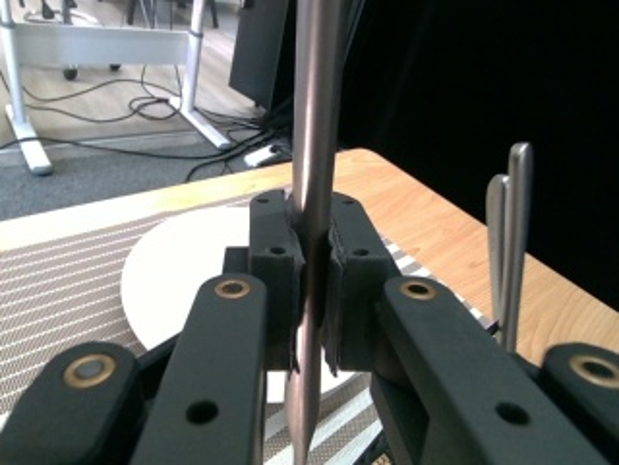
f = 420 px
Prompt: Give me the range from the camera to pixel (590, 188).
Response: approx. 3.4 feet

Prompt: Pixel (22, 322) and pixel (28, 124): which of them is farther from the lens?
Response: pixel (28, 124)

Prompt: Under 2.6 feet from the camera, pixel (370, 415)? Answer yes or no.
Response: yes

Prompt: distance camera pixel (467, 33)
Response: approx. 4.1 feet

Prompt: pixel (80, 86) further from lens than pixel (6, 121)
Answer yes or no.
Response: yes

